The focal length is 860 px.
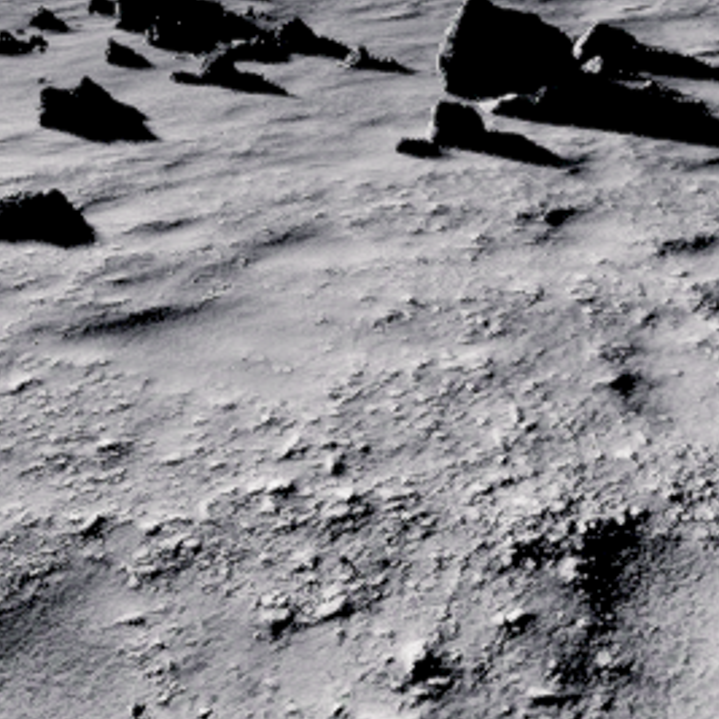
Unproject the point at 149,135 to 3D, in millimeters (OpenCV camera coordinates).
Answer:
(-2581, -2753, 10107)

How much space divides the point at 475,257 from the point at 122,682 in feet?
13.4

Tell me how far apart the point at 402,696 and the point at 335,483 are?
1.10 m

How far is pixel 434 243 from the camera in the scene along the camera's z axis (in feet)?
21.4

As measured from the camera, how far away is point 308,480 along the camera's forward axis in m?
3.88

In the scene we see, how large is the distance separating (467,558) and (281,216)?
4.38m

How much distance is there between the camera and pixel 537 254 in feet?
20.6

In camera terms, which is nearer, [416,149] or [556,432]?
[556,432]

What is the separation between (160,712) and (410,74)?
1140 cm

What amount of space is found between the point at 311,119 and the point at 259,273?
5.23 metres

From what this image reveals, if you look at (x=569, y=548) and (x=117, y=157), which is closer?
(x=569, y=548)

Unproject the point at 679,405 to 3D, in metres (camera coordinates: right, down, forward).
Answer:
(1.56, 0.18, 4.42)

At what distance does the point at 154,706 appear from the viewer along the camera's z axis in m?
2.86

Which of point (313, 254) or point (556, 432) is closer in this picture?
point (556, 432)

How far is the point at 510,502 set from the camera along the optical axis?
12.3 ft

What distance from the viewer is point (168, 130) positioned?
407 inches

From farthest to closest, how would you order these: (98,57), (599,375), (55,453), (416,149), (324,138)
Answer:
(98,57)
(324,138)
(416,149)
(599,375)
(55,453)

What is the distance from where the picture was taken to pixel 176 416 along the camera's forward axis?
435 centimetres

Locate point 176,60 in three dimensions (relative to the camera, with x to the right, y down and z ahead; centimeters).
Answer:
(-332, -541, 1470)

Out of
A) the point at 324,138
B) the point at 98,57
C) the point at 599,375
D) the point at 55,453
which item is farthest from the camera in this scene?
the point at 98,57

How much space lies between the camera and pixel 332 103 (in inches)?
446

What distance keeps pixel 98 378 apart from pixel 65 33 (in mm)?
16252

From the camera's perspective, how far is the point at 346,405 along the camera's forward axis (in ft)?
14.5
